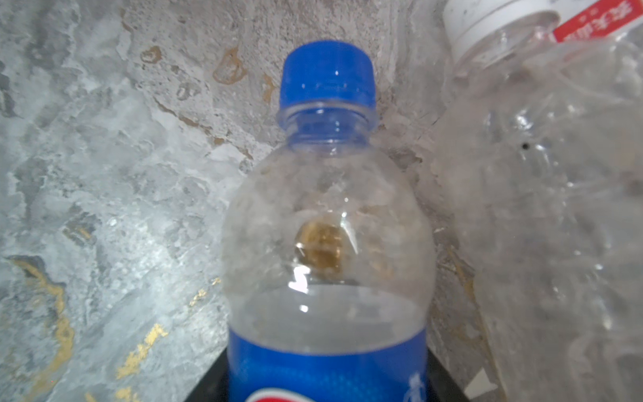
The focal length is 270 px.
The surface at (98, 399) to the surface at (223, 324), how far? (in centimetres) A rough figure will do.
Approximately 5 cm

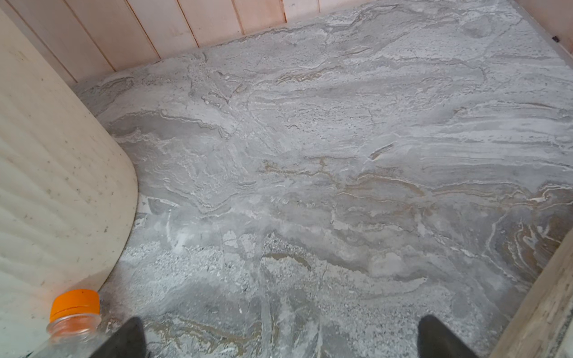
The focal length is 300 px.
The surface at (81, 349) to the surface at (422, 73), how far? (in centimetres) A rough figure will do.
Approximately 38 cm

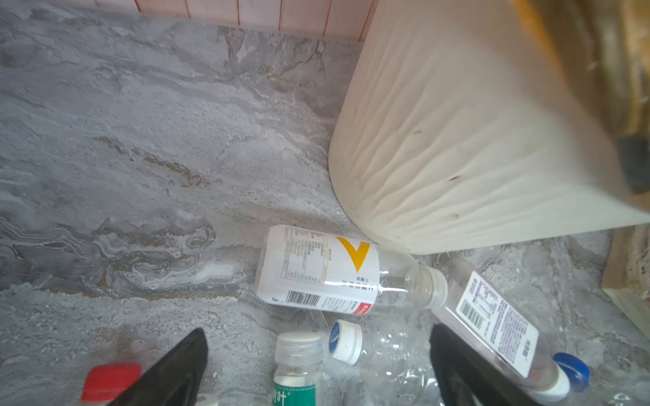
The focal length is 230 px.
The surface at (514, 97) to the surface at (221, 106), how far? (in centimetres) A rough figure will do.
Approximately 29 cm

